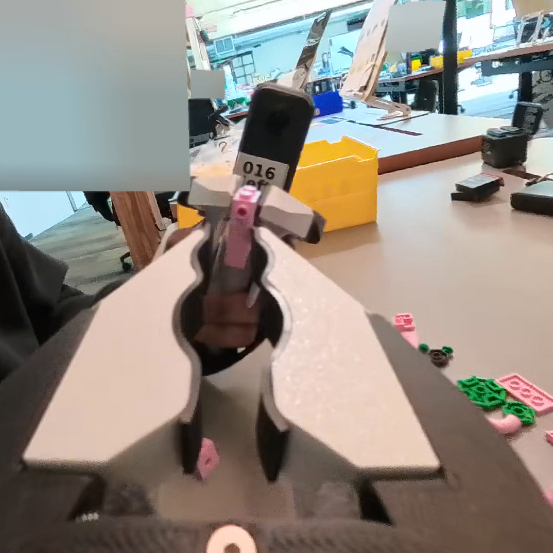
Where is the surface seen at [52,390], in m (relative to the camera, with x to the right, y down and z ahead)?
(-0.041, 0.021, 0.072)

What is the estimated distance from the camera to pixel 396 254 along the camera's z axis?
0.505 m

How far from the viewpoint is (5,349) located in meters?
0.265

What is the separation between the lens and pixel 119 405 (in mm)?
70

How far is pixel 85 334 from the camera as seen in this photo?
8.4cm

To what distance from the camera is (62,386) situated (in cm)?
7.2

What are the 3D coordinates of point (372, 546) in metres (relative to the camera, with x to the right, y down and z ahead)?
(0.011, 0.033, 0.053)

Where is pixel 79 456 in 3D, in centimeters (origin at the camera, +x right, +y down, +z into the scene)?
(-3.1, 2.8, 6.2)

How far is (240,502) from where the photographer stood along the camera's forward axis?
24.0 centimetres

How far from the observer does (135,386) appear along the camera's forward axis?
74 mm

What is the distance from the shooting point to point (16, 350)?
0.918 ft

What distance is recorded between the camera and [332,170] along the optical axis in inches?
22.28
